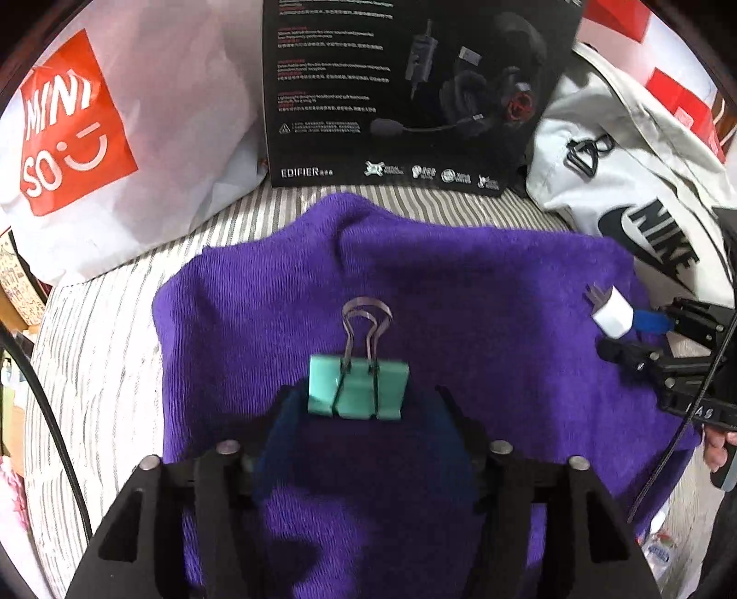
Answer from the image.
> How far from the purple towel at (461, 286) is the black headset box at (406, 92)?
0.134 m
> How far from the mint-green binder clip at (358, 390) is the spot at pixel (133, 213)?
0.157 m
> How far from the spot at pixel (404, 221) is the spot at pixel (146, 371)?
0.168 m
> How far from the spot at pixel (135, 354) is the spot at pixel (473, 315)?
0.203 m
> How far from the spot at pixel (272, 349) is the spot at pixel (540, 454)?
0.151 m
